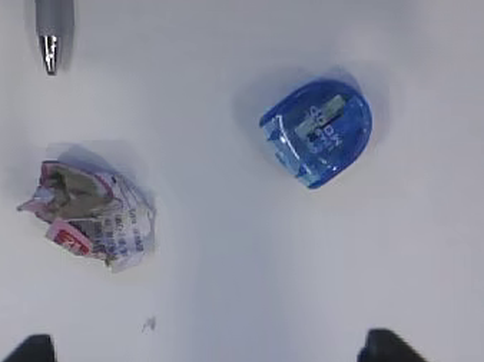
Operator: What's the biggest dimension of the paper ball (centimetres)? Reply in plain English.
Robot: Estimated 5.8 centimetres.
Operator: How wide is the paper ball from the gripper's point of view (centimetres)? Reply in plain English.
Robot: About 4.1 centimetres across.
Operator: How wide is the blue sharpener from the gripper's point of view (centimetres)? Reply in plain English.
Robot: It's about 4.0 centimetres across.
